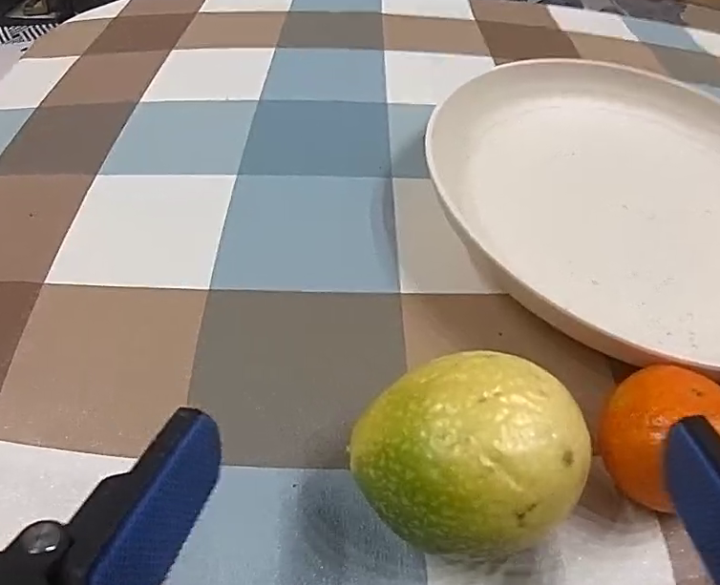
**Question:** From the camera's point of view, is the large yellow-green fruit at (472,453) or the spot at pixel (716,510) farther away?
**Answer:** the large yellow-green fruit at (472,453)

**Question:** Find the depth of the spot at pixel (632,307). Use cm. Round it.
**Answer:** about 21 centimeters

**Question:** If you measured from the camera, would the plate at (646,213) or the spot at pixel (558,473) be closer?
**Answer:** the spot at pixel (558,473)

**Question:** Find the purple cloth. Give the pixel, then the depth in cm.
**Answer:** not in frame

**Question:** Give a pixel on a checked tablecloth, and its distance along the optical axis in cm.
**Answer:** (303,151), 28 centimeters

